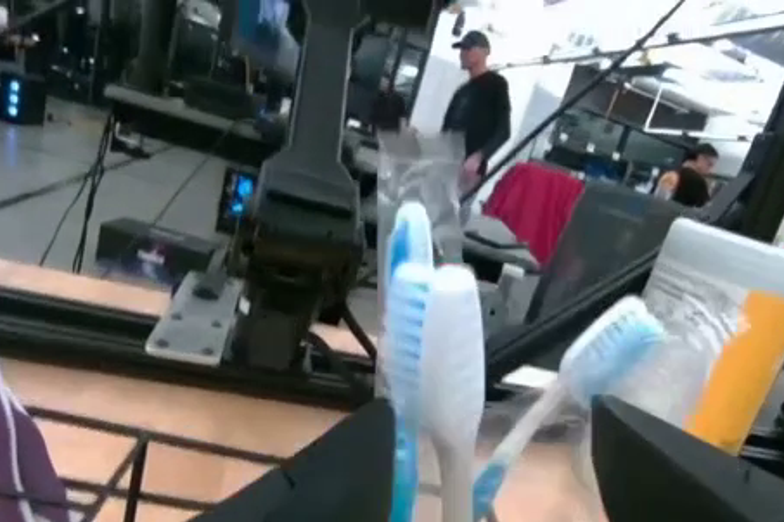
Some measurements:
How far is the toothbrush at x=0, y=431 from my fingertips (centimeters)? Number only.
12.3

